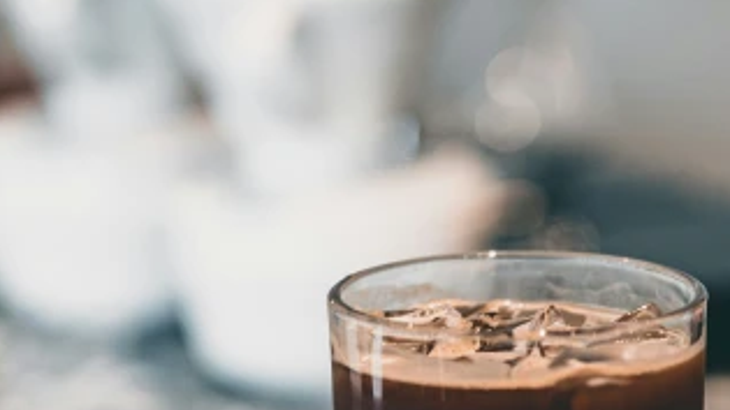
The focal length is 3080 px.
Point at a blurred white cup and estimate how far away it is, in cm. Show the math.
Location: (307, 255)
Opposite edges: (184, 320), (492, 174)
Size in pixels = sqrt((492 - 184)^2 + (320 - 174)^2) = 341 px
Real size: about 11.8 cm
Distance from the camera = focal length * real size / size in pixels = 3080 * 11.8 / 341 = 106.6 cm
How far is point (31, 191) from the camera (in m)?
1.150
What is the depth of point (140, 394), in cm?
109.9
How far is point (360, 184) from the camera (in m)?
1.065
